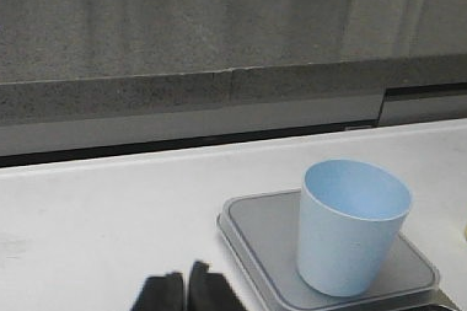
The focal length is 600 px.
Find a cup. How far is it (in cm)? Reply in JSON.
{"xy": [353, 202], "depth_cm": 46.4}
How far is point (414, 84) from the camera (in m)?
0.743
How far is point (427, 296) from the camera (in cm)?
47.6
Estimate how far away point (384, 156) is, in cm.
70.9
